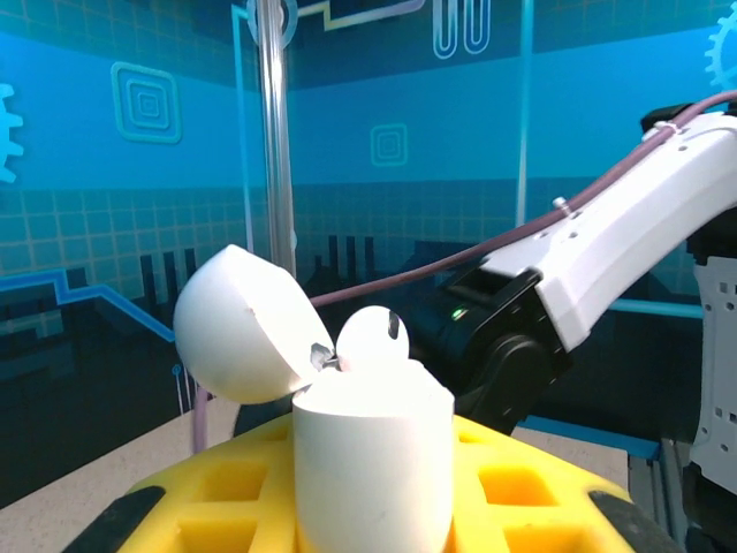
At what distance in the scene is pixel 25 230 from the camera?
1.909 ft

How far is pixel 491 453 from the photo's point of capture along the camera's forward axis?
0.070 metres

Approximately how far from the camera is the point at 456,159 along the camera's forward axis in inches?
30.90

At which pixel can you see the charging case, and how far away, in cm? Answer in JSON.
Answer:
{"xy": [369, 461], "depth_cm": 5.0}

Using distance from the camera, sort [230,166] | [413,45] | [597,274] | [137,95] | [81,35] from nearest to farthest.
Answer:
1. [597,274]
2. [81,35]
3. [137,95]
4. [413,45]
5. [230,166]

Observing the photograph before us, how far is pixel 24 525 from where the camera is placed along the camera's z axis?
542 mm

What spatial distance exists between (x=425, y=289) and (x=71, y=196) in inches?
23.30

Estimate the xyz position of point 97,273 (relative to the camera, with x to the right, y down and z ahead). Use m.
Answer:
(-0.406, -0.003, 0.666)

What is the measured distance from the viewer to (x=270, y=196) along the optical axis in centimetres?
96.3

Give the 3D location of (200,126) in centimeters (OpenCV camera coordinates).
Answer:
(-30.3, -27.1, 80.6)

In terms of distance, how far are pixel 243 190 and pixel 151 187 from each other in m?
0.204

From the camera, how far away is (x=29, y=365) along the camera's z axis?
595 mm

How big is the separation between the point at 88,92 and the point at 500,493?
2.510ft

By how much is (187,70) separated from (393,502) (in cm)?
87.6

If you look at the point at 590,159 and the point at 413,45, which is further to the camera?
the point at 413,45

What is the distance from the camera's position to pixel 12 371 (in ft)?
1.893

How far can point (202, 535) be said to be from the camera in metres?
0.056

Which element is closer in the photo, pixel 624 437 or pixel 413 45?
pixel 624 437
